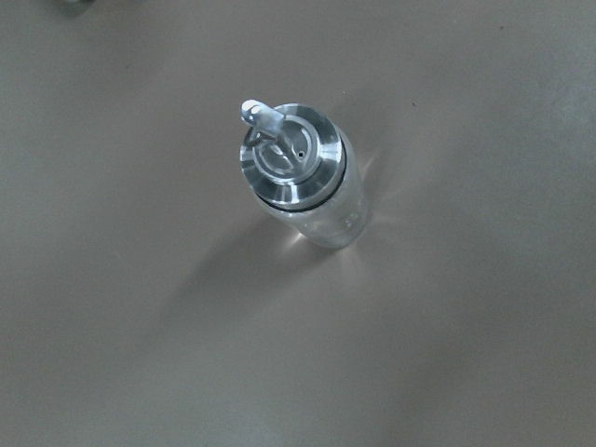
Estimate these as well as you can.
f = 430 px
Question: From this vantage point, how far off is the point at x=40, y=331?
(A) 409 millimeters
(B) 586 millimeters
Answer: A

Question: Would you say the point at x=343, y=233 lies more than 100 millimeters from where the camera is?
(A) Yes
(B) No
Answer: A

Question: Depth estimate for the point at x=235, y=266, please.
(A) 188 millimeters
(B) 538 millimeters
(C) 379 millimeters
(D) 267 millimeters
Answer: C

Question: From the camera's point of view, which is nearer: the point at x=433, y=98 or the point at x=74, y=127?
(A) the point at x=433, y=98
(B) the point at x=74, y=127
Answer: A

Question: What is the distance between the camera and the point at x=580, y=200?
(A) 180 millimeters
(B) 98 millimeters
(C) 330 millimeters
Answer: C

